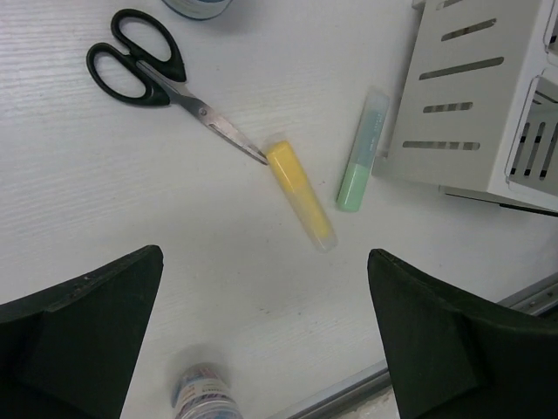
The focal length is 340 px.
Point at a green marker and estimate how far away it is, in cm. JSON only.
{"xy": [362, 153], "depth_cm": 32.7}
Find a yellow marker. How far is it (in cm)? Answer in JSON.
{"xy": [301, 195], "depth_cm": 31.0}
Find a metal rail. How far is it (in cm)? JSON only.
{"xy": [349, 388], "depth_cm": 40.1}
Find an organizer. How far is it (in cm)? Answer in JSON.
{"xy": [471, 96], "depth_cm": 25.8}
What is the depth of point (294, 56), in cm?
29.8
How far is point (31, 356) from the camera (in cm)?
7.1
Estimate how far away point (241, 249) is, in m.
0.315
